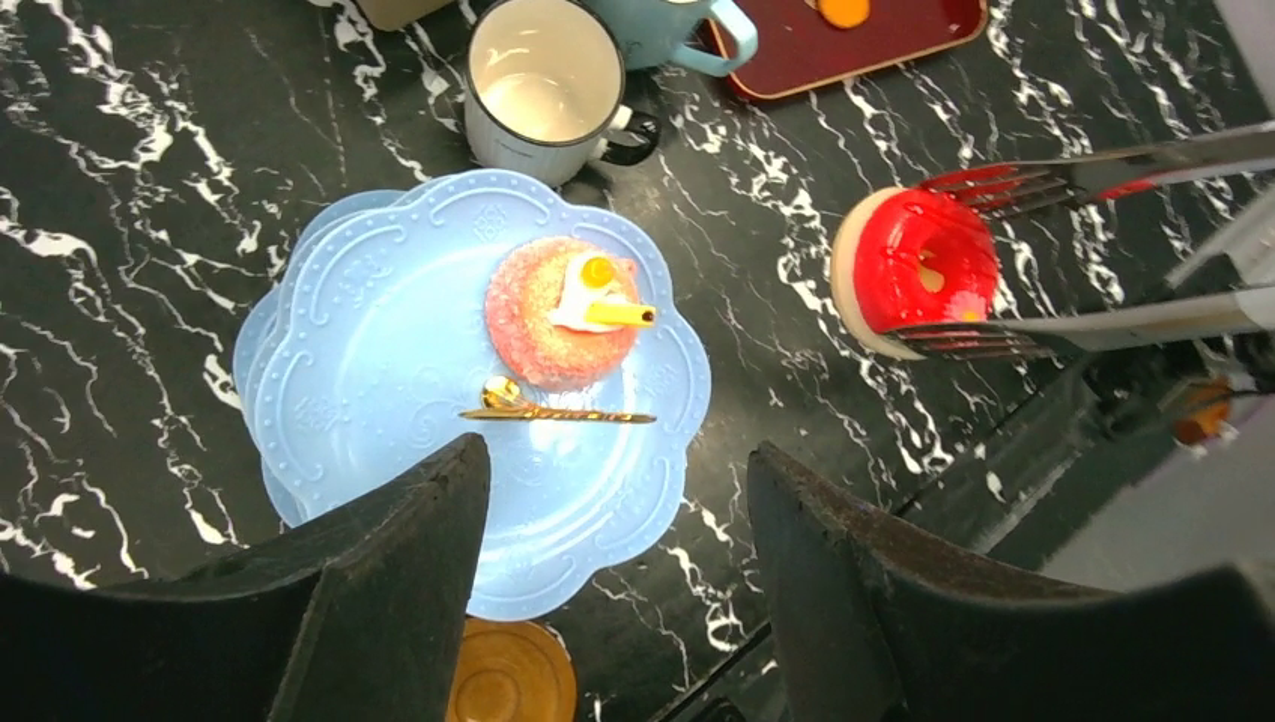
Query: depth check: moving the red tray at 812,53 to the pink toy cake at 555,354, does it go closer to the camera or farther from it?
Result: closer
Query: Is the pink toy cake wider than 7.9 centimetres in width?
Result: no
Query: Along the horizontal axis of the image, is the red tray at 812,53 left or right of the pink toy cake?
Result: right
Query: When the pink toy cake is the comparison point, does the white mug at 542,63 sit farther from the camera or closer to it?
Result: farther
